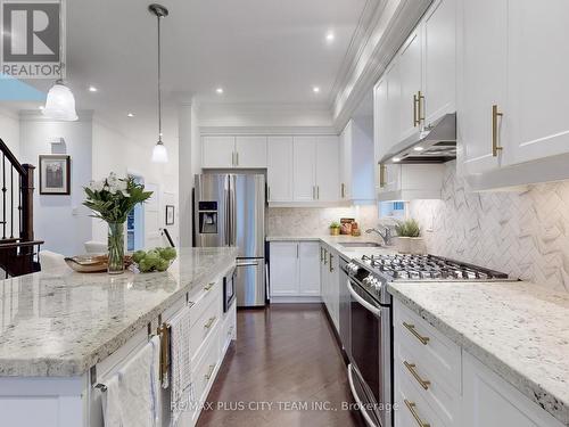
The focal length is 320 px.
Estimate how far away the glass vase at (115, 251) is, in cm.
168.1
